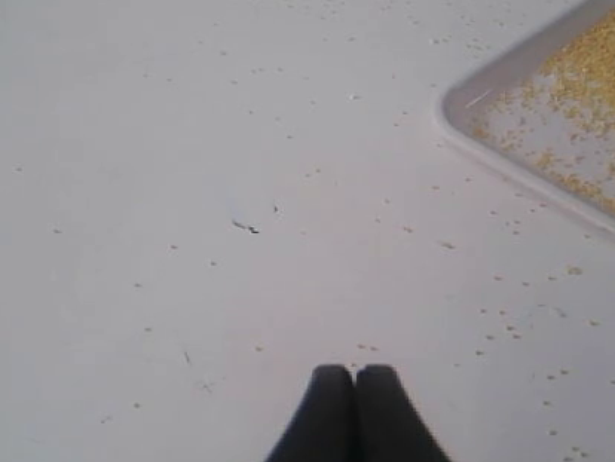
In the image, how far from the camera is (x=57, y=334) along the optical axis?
11.55 inches

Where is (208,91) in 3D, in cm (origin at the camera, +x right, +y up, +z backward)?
(-5.4, 7.6, -40.1)

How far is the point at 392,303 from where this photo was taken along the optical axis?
0.944ft

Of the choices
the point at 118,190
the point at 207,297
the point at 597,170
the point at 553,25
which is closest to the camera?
the point at 207,297

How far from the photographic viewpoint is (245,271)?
307mm

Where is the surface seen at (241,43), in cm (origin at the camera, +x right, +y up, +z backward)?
(-3.9, 11.0, -43.2)

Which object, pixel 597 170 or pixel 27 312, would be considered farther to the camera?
pixel 597 170

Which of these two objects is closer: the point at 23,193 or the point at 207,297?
the point at 207,297

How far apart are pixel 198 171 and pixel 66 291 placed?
0.085m

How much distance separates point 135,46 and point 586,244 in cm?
28.3

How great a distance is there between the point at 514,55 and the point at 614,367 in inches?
7.60

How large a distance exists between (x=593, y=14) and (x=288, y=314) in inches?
10.31

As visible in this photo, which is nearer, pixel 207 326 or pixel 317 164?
pixel 207 326

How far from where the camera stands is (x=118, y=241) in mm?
326

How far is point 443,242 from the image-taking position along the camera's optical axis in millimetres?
308

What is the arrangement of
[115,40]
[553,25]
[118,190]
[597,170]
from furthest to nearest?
[115,40]
[553,25]
[118,190]
[597,170]

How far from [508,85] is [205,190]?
0.545 feet

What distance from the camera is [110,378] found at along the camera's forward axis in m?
0.277

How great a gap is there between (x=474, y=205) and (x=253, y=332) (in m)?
0.114

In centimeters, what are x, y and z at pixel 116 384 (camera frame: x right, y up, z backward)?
(-7.0, -5.6, -27.5)

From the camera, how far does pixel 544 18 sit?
0.424 metres

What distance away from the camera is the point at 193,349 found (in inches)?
11.09

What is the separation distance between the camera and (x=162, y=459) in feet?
0.826
